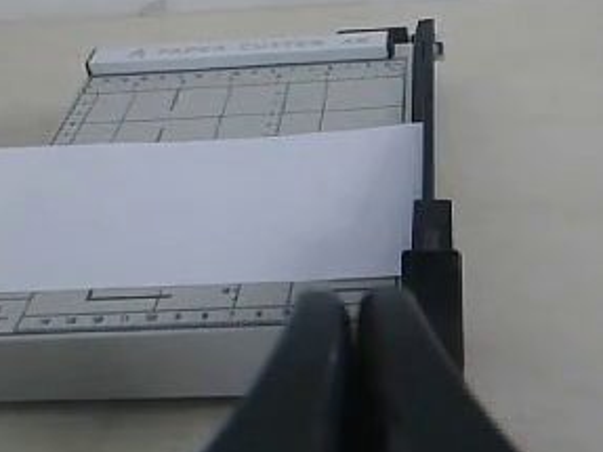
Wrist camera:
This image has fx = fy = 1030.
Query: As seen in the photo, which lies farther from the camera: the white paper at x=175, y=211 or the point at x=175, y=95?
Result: point at x=175, y=95
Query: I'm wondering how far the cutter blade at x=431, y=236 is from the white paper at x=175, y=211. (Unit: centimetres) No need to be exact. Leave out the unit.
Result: 13
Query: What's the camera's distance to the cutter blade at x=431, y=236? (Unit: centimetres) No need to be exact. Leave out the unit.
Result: 36
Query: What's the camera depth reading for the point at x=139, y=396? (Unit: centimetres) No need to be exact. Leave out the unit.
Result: 41
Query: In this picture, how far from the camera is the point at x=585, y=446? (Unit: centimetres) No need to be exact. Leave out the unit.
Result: 37
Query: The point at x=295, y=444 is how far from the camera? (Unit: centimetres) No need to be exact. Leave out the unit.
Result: 9
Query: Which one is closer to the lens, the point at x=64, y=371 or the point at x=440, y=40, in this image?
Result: point at x=64, y=371
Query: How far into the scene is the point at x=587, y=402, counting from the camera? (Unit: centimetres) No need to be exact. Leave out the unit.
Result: 38
